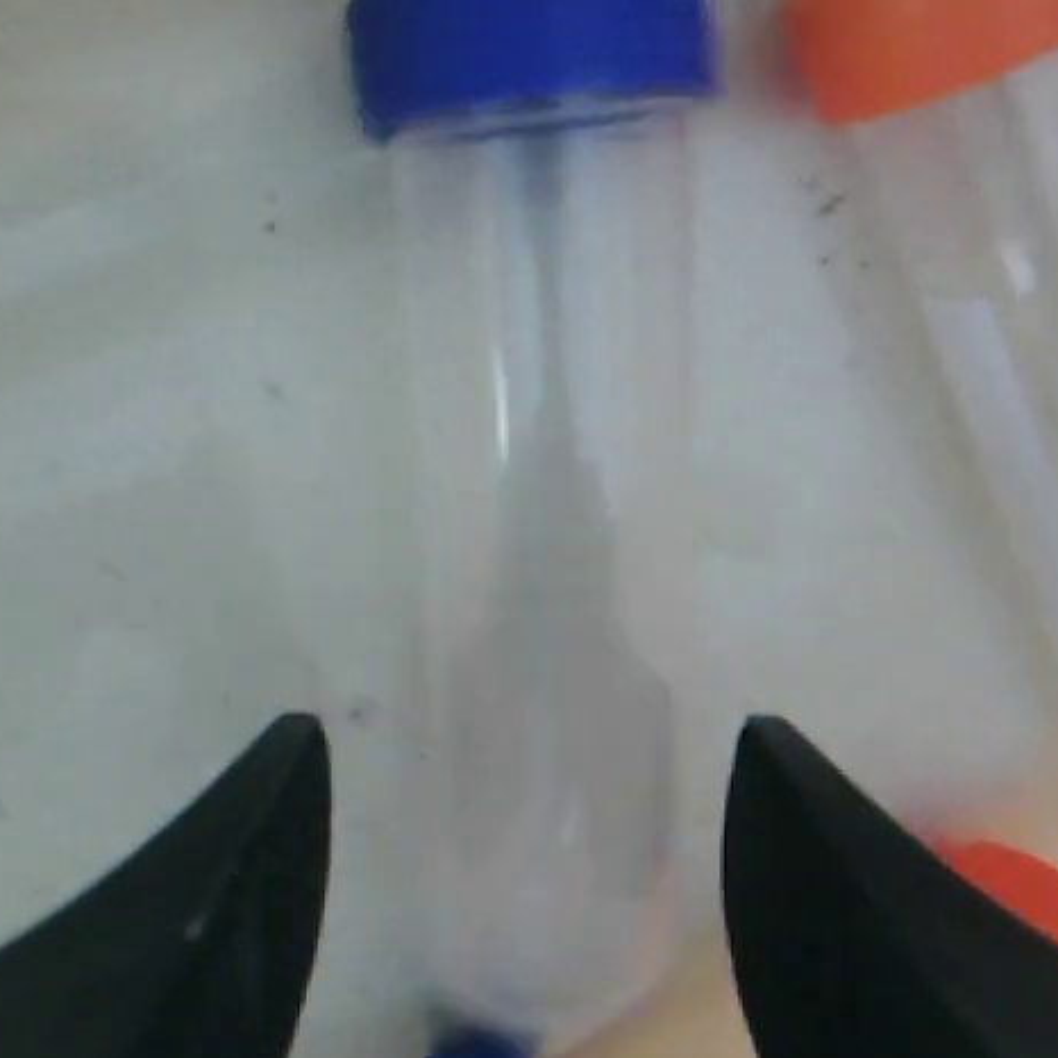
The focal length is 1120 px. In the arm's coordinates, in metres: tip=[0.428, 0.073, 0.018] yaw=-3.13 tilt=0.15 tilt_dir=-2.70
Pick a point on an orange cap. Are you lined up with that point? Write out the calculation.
Orange cap: at (909, 44)
Where the gripper would land: (519, 722)
Offset right in the image ~ 0.036 m
Offset up in the image ~ 0.076 m
Image right, in the arm's axes = (cos(yaw), sin(yaw)) = (cos(-3.13), sin(-3.13)) = (-1.000, -0.012)
Image up, in the arm's axes = (-sin(yaw), cos(yaw)) = (0.012, -1.000)
Move = offset right * image right + offset up * image up = 0.036 * (-1.000, -0.012) + 0.076 * (0.012, -1.000) = (-0.035, -0.076) m
Target = tip + move = (0.428, 0.073) + (-0.035, -0.076) = (0.393, -0.003) m
Distance to move = sqrt((-0.035)**2 + (-0.076)**2) = 0.084 m
Lined up (within 0.02 m)? 0.084 >= 0.02, so no
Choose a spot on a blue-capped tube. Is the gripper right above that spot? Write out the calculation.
Blue-capped tube: at (536, 455)
Where the gripper would land: (519, 722)
Offset right in the image ~ 0.001 m
Offset up in the image ~ 0.033 m
Image right, in the arm's axes = (cos(yaw), sin(yaw)) = (cos(-3.13), sin(-3.13)) = (-1.000, -0.012)
Image up, in the arm's axes = (-sin(yaw), cos(yaw)) = (0.012, -1.000)
Move = offset right * image right + offset up * image up = 0.001 * (-1.000, -0.012) + 0.033 * (0.012, -1.000) = (-0.001, -0.033) m
Target = tip + move = (0.428, 0.073) + (-0.001, -0.033) = (0.427, 0.040) m
Distance to move = sqrt((-0.001)**2 + (-0.033)**2) = 0.033 m
Lined up (within 0.02 m)? 0.033 >= 0.02, so no
